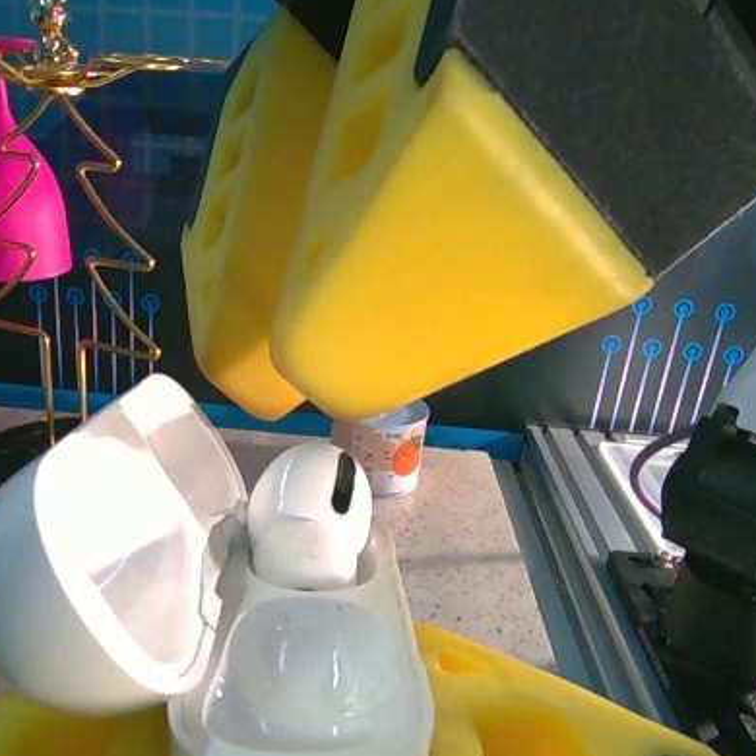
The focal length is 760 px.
Seen from the camera, in which direction would pushing the earbud seen at column 311, row 504 sideways first bring it nearer to the lid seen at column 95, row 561: right or left?
a. right
b. left
Answer:
b
Suppose the frame were flipped horizontally; would the lid then be rightward of the earbud seen at column 311, row 504?
a. yes
b. no
Answer:
a
If a radar at the camera scanned the scene, which of the earbud seen at column 311, row 504 or the lid would give the shorter echo delay?
a. the lid
b. the earbud
Answer:
a
